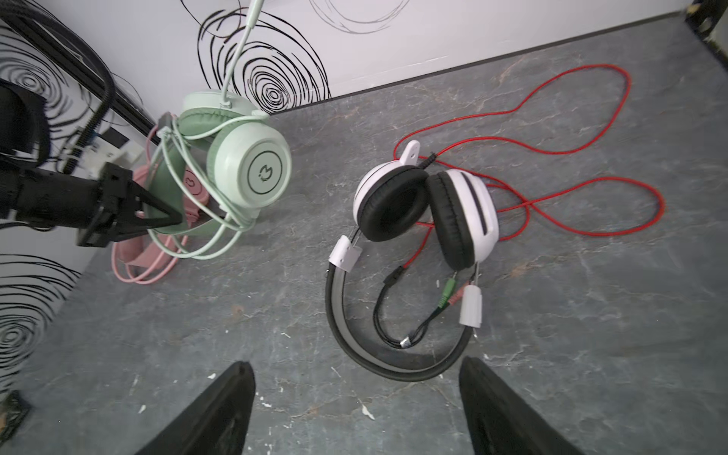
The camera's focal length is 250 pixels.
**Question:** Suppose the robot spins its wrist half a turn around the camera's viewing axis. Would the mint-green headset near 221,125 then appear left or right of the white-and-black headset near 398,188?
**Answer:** Right

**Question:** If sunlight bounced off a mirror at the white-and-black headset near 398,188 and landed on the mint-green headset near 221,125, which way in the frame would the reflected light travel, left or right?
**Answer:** Left

